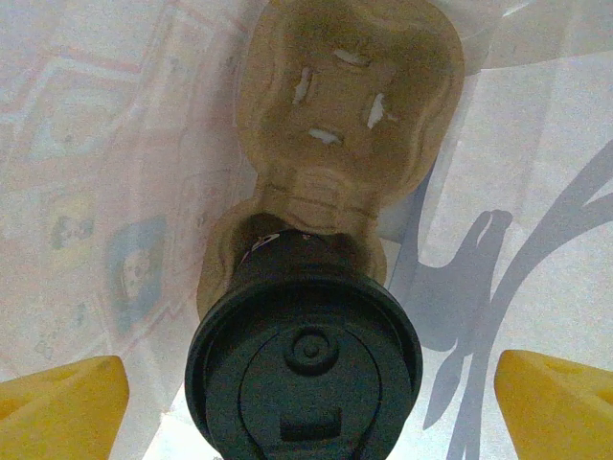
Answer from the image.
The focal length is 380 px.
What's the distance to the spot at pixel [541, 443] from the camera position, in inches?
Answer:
3.1 in or so.
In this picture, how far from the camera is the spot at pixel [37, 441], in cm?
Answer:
6.5 cm from the camera.
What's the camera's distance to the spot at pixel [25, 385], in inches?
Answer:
The camera is 2.9 in from the spot at pixel [25, 385].
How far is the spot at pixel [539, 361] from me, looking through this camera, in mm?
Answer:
The camera is 82 mm from the spot at pixel [539, 361].
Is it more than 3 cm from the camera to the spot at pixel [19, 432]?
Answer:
yep
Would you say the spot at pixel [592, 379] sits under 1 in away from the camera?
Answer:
nope
